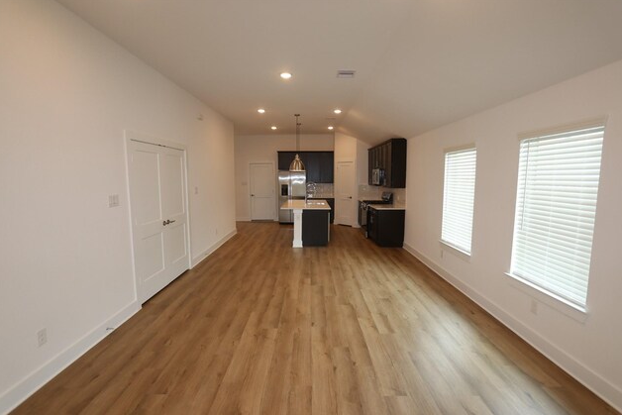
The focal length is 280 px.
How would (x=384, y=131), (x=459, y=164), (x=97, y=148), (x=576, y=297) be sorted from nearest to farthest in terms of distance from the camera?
(x=576, y=297) → (x=97, y=148) → (x=459, y=164) → (x=384, y=131)

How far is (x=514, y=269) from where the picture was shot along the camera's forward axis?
2908mm

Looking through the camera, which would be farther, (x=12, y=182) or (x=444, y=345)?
(x=444, y=345)

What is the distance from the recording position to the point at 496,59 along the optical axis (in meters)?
2.34

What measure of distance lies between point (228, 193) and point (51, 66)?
15.1 ft

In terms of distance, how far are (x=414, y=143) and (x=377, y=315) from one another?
12.7 ft

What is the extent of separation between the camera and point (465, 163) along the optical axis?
390 cm

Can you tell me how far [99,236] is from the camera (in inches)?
106

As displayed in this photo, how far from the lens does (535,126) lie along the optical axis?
257cm

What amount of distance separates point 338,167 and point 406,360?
715 centimetres

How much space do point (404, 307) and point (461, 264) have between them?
3.87 ft

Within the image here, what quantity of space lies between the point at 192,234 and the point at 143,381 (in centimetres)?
288

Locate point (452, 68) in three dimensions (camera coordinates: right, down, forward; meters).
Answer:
(1.39, -1.37, 2.74)

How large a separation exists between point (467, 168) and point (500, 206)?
3.03ft

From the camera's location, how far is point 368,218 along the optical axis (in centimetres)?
711

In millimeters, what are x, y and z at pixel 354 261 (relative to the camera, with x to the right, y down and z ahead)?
(800, 1008, 5177)

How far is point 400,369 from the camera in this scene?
7.41ft

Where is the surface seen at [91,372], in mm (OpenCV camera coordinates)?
(-1744, 1314, 2233)

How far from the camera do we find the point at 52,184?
2185 millimetres

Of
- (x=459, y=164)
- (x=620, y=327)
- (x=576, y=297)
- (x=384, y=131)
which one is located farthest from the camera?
(x=384, y=131)

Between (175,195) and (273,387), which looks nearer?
(273,387)

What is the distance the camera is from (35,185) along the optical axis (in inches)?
80.3

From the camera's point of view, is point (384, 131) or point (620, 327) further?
point (384, 131)
